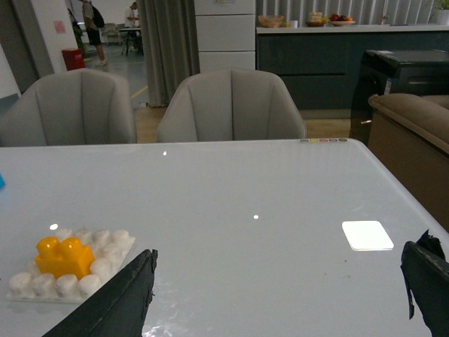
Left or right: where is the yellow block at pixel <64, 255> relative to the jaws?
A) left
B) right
A
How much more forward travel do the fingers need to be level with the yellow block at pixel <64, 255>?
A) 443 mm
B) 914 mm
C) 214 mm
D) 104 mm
C
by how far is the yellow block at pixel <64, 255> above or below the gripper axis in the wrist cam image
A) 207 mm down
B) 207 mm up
A
